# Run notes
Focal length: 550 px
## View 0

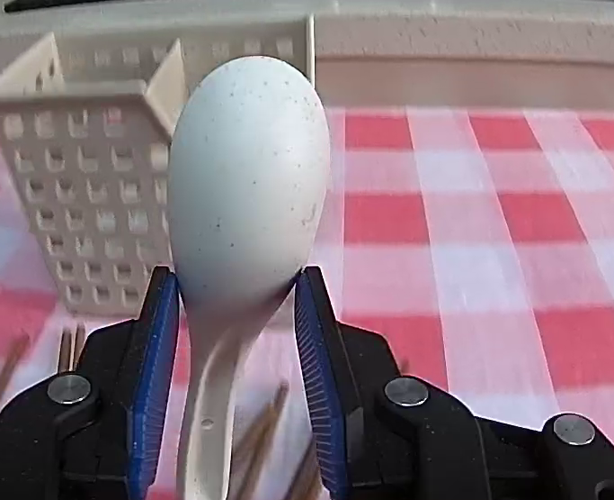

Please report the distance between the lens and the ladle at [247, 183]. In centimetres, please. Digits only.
10.8
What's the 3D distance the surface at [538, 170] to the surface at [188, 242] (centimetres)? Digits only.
36.4
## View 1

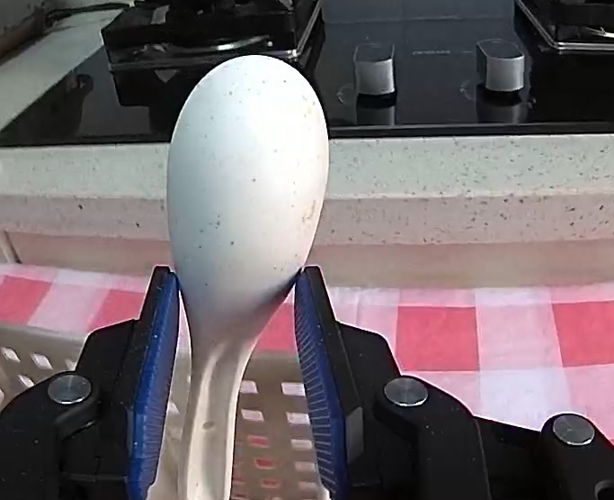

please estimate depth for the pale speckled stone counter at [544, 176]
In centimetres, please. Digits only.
33.2
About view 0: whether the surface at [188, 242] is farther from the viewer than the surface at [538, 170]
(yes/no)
No
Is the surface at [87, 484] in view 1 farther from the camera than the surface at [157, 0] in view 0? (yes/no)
No
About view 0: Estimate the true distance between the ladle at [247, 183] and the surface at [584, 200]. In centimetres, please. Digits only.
34.8
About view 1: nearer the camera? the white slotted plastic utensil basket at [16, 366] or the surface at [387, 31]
white slotted plastic utensil basket at [16, 366]
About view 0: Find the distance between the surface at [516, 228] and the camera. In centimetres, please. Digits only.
35.9
